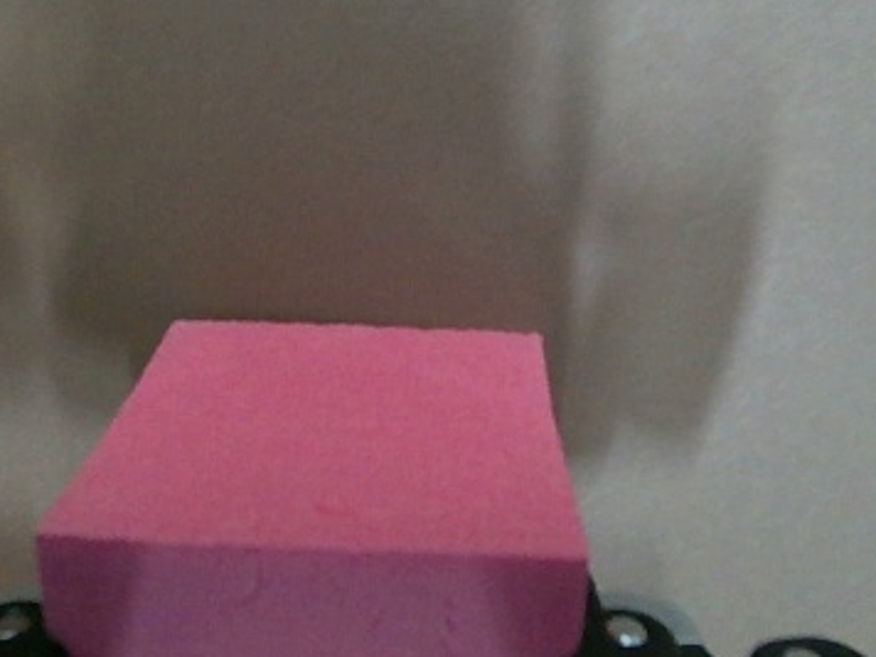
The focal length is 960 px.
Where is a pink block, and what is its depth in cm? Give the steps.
Position in the image: (313, 557)
Endpoints: (40, 556), (586, 556)
Apparent span = 586 − 40 = 546 px
Real span ≈ 5.7 cm
Distance from the camera = focal length × real span / apparent span = 960 × 5.7 / 546 = 10.0 cm
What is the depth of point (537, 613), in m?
0.10
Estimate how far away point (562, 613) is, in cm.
10.0
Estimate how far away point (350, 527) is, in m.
0.10
